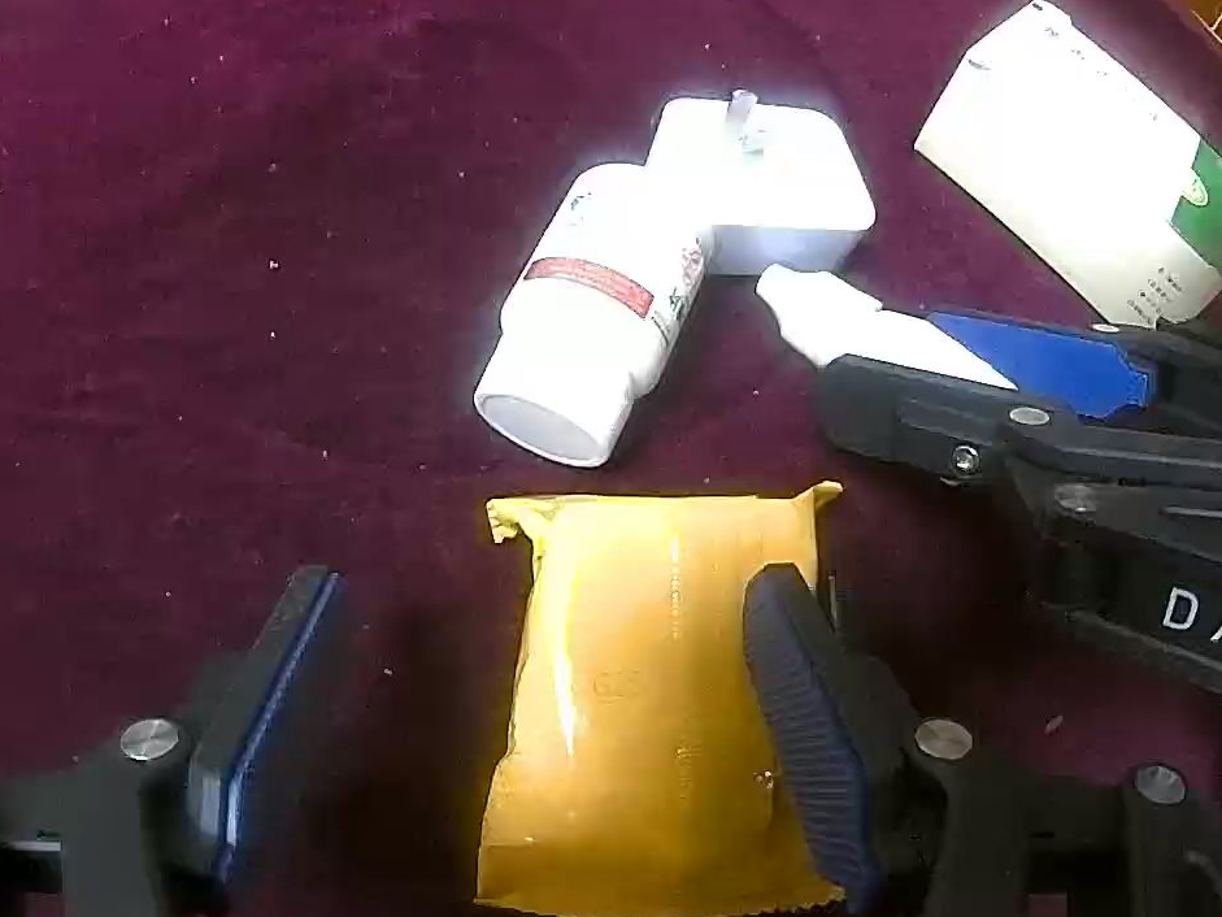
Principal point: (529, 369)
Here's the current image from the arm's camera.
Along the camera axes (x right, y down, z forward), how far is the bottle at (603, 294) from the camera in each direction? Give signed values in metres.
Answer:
(0.012, -0.016, 0.147)
